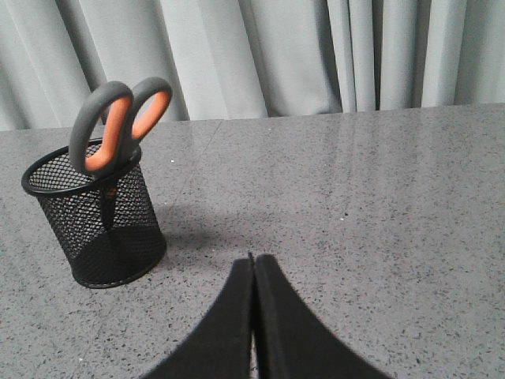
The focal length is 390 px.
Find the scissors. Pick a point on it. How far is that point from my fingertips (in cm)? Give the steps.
Where the fingertips would meet: at (257, 286), depth ≈ 11.7 cm
Scissors: at (125, 130), depth ≈ 24.9 cm
Forward = object depth − fingertip depth = 24.9 − 11.7 = 13.2 cm
Right of the fingertips ≈ -8.4 cm
Down from the fingertips ≈ -6.4 cm
Total distance = √(forward² + right² + down²) = √(13.2² + (-8.4)² + (-6.4)²) = 16.9 cm
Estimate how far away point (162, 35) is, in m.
0.59
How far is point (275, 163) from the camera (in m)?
0.46
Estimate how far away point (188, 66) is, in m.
0.58
